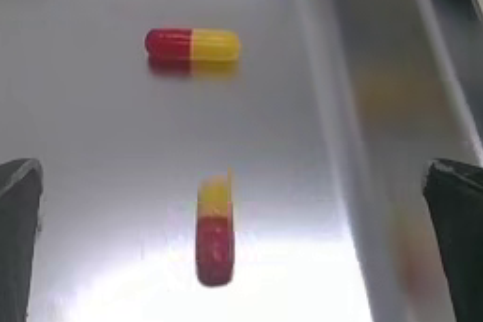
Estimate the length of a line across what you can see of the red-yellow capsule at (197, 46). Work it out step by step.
Actual span ~ 2.2 cm
Edges: (145, 46), (239, 46)
Span in pixels = 239 - 145 = 94 px
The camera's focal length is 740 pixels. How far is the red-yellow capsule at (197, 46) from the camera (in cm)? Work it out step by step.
Distance from the camera = focal length * actual span / span in pixels = 740 * 2.2 / 94 = 17.3 cm
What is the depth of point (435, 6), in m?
0.147
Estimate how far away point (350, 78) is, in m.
0.165
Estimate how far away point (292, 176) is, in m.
0.158
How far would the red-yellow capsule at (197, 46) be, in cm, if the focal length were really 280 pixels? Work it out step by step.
Distance from the camera = focal length * actual span / span in pixels = 280 * 2.2 / 94 = 6.6 cm
